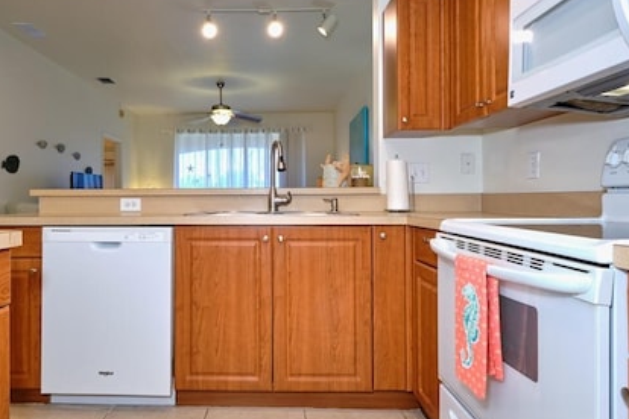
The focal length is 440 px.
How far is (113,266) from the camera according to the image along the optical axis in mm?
1917

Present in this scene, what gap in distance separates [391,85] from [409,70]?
0.15 metres

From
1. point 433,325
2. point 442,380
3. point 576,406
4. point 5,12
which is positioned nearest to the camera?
point 576,406

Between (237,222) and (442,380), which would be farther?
(237,222)

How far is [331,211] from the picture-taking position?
2.42m

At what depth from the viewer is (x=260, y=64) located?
498 cm

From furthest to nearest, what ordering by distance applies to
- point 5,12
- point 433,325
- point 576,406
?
point 5,12, point 433,325, point 576,406

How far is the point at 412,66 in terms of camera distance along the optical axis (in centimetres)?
220

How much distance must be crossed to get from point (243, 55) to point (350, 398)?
371cm

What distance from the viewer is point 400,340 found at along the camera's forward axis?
6.66 ft

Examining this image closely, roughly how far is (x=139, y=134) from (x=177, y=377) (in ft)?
20.5

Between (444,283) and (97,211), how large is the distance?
184 cm

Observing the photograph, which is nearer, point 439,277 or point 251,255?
point 439,277

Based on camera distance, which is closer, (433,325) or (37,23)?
(433,325)

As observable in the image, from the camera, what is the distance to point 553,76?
1.27m

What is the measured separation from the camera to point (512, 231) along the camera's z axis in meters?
1.10

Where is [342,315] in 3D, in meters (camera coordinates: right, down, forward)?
(0.12, 0.48, 2.02)

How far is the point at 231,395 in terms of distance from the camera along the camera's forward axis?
6.62 feet

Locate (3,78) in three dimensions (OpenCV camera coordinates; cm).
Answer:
(-285, -121, 377)

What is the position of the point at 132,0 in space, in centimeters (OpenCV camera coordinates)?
(-139, -159, 322)

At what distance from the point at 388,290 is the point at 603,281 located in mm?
1238

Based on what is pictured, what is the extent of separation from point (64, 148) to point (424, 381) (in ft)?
15.5

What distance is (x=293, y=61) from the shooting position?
4910mm
